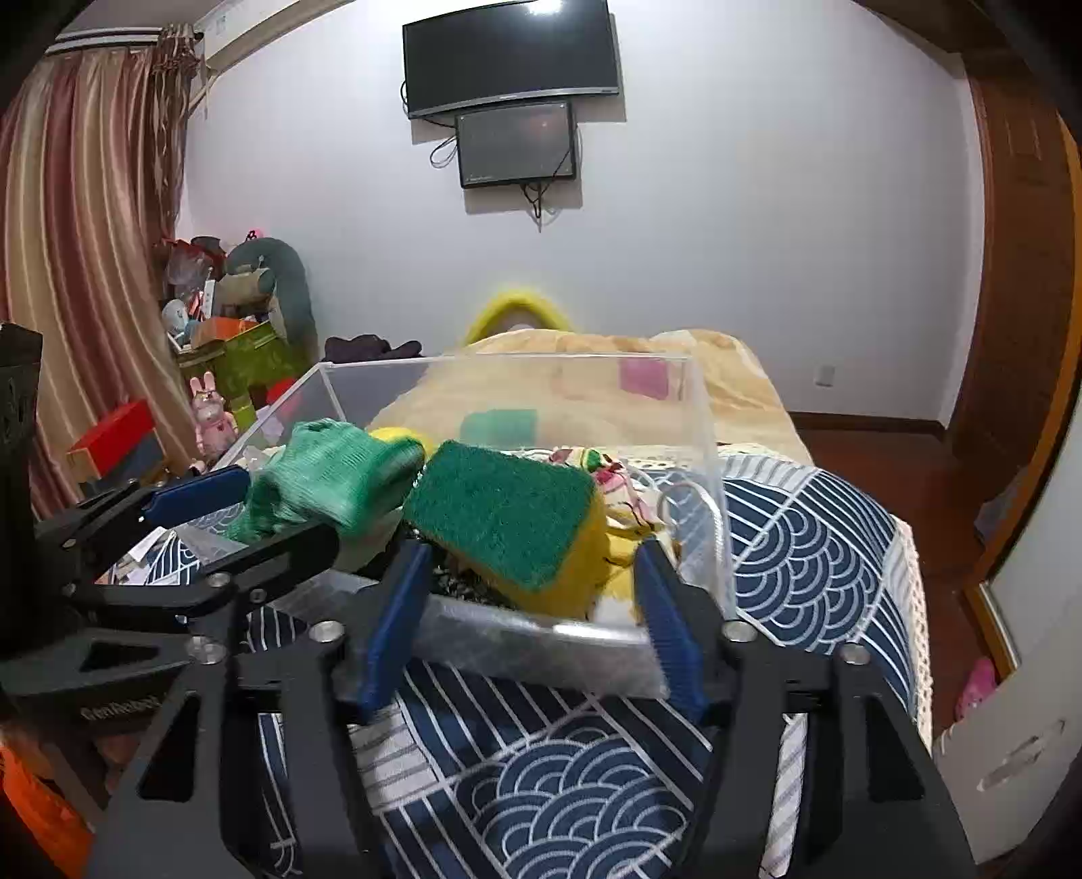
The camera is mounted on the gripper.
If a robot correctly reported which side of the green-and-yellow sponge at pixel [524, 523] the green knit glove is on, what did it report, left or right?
left
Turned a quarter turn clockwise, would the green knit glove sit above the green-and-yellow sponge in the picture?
yes
